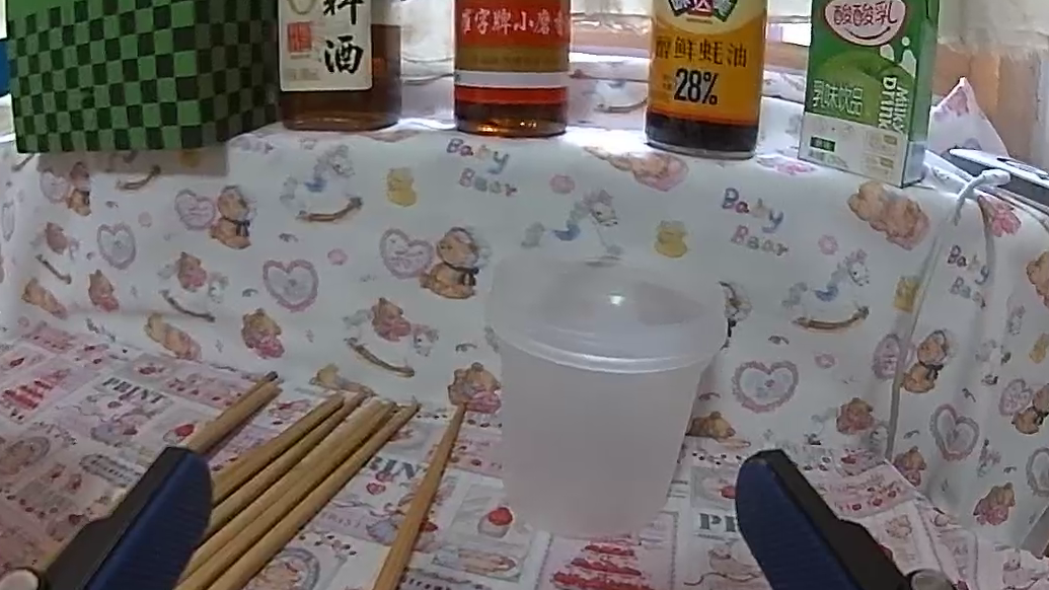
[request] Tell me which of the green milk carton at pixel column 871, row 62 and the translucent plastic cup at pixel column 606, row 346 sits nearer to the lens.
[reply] Between the green milk carton at pixel column 871, row 62 and the translucent plastic cup at pixel column 606, row 346, the one that comes first in depth is the translucent plastic cup.
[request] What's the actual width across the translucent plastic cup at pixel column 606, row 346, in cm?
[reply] A grasp on the translucent plastic cup at pixel column 606, row 346 requires a jaw opening of about 7.4 centimeters.
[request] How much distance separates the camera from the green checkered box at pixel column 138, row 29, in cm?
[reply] The green checkered box at pixel column 138, row 29 is at a depth of 28.0 centimeters.
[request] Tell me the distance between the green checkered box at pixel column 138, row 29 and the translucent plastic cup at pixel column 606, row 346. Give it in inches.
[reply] Between the green checkered box at pixel column 138, row 29 and the translucent plastic cup at pixel column 606, row 346, the distance is 11.2 inches.
